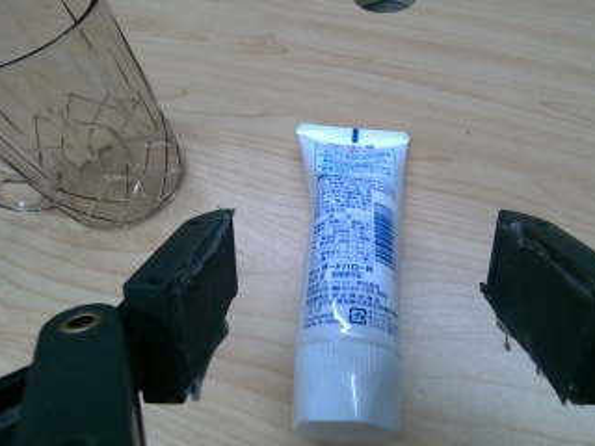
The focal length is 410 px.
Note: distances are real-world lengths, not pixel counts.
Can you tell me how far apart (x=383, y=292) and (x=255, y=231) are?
8.5 centimetres

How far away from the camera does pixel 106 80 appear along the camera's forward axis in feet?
0.549

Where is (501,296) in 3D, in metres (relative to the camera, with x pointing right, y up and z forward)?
(0.048, -0.017, 0.092)

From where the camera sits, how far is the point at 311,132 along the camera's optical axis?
221 millimetres

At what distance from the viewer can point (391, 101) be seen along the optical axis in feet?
0.816

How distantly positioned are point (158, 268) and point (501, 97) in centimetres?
23.7

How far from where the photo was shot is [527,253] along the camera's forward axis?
8.2 centimetres

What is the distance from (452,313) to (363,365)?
0.063m

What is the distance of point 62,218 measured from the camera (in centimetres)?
23.5

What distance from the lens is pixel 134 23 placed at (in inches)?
13.29

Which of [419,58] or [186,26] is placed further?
[186,26]

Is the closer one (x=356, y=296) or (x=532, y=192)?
(x=356, y=296)

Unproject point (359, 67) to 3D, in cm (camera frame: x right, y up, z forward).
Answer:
(4.3, 10.5, 27.0)

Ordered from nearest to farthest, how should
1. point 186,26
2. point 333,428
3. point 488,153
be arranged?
point 333,428, point 488,153, point 186,26

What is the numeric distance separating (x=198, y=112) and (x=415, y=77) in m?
0.143

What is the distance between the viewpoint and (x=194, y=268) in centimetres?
7.8

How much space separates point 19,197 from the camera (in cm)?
23.0

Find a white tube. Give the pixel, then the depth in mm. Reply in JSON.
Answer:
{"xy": [352, 270], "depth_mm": 150}
